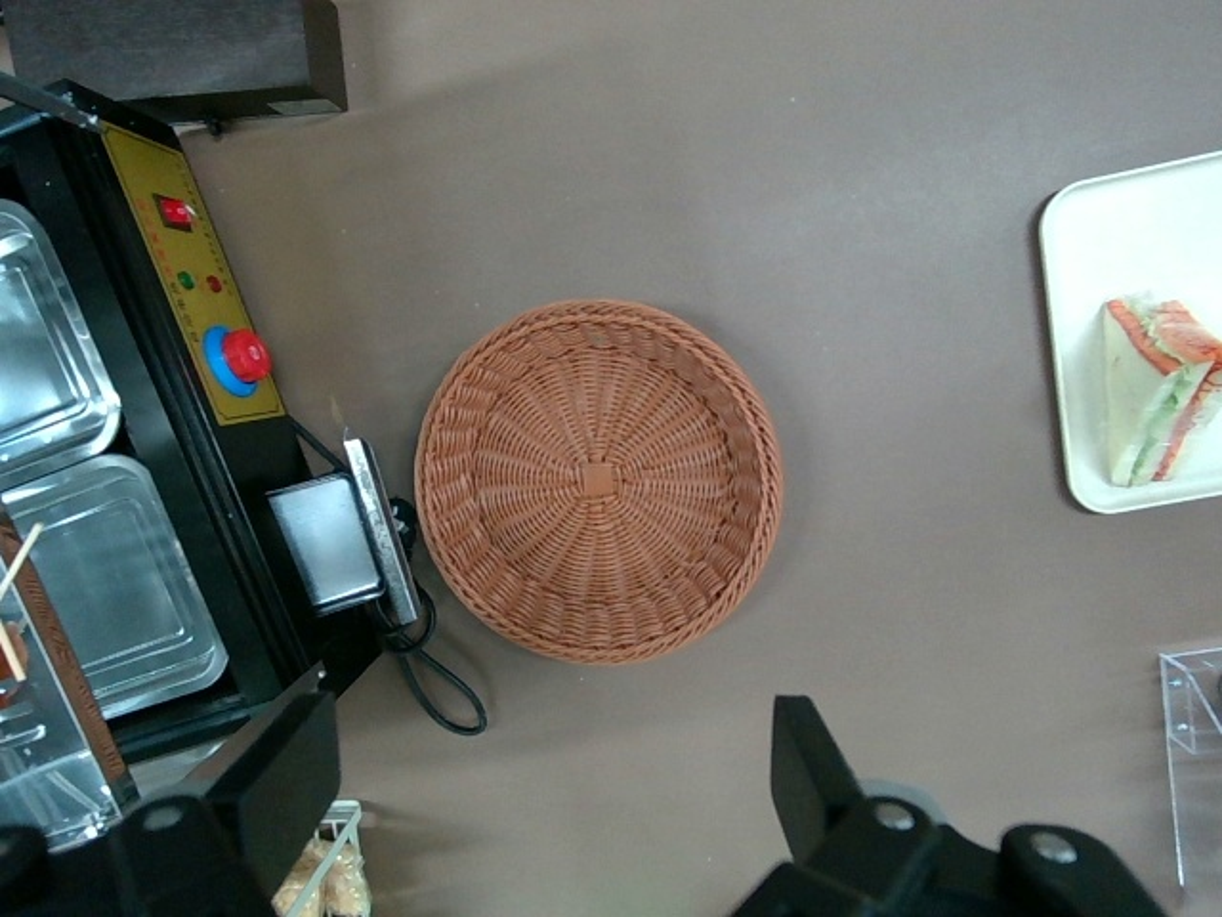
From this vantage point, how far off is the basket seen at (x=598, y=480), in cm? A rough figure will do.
Around 62 cm.
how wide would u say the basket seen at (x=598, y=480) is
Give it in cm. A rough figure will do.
Around 29 cm.
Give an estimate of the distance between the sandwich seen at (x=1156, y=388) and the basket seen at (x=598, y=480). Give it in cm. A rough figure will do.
Around 41 cm.
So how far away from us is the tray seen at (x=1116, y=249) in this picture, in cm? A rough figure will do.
Around 57 cm.
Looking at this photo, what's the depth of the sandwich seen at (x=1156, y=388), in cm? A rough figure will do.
Around 51 cm.
